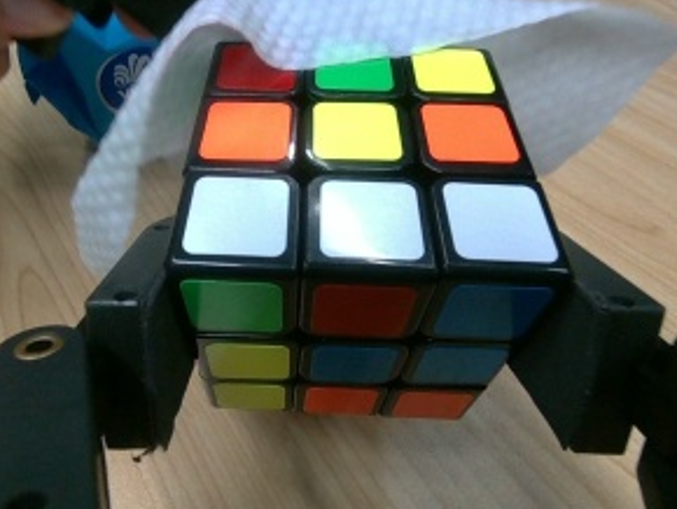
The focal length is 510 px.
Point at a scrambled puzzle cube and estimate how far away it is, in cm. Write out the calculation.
Location: (370, 265)
Opposite edges: (176, 226), (557, 235)
Span in pixels = √((557 - 176)² + (235 - 226)²) = 381 px
True span ≈ 5.5 cm
Distance from the camera = focal length · true span / span in pixels = 510 · 5.5 / 381 = 7.4 cm
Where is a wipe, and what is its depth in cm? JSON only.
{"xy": [575, 50], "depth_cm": 11.4}
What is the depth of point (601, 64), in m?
0.115
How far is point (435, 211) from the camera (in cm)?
7.5
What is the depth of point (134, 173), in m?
0.112
